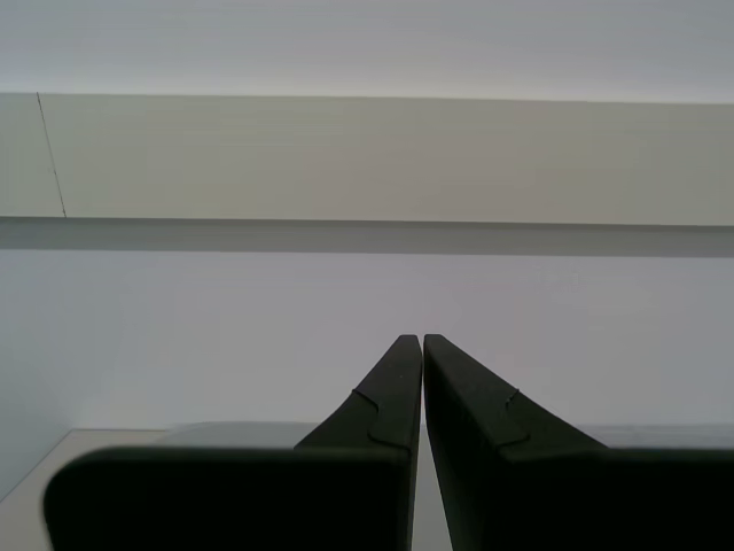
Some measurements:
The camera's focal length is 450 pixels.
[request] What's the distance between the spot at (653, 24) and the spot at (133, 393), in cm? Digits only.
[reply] 66.7
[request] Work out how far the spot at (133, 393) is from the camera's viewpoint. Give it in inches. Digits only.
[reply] 21.7
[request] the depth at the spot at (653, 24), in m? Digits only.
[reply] 0.383
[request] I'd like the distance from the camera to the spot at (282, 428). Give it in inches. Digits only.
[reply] 22.4
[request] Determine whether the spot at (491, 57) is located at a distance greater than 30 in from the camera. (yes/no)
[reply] no
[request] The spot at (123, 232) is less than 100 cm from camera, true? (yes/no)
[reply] yes
